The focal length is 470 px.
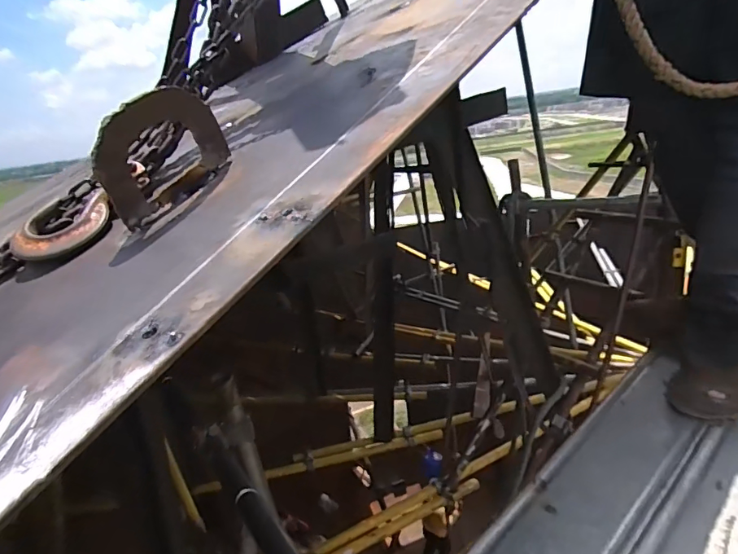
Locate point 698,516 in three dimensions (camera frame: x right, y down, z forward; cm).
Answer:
(41.6, 30.5, 63.4)

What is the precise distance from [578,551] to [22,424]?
634 millimetres

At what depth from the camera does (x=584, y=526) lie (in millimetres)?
641

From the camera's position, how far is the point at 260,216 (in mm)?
375

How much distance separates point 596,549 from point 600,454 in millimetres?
173

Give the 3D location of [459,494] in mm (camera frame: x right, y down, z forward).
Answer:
(407, 999, 2202)

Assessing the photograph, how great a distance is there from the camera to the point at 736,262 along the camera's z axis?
2.389 feet

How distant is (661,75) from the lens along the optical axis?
657 mm

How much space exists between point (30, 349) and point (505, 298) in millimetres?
1909

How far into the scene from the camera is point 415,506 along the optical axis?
2.108 m

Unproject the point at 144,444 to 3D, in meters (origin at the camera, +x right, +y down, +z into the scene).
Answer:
(-0.836, 0.619, 1.683)

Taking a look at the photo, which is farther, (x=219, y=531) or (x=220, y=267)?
(x=219, y=531)

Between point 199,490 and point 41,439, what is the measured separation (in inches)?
73.18

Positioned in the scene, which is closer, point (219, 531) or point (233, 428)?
point (233, 428)

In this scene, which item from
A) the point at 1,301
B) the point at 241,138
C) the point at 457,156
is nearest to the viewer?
the point at 1,301

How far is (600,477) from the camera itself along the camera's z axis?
2.344 ft

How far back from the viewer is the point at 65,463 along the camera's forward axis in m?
0.230

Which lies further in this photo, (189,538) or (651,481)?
(189,538)

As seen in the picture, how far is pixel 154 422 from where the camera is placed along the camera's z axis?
1683 millimetres

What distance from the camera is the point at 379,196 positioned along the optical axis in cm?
212.0

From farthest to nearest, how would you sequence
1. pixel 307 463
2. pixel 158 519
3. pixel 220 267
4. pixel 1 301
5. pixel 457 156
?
pixel 307 463, pixel 158 519, pixel 457 156, pixel 1 301, pixel 220 267

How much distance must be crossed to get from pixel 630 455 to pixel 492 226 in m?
1.047

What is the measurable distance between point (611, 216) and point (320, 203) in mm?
2365
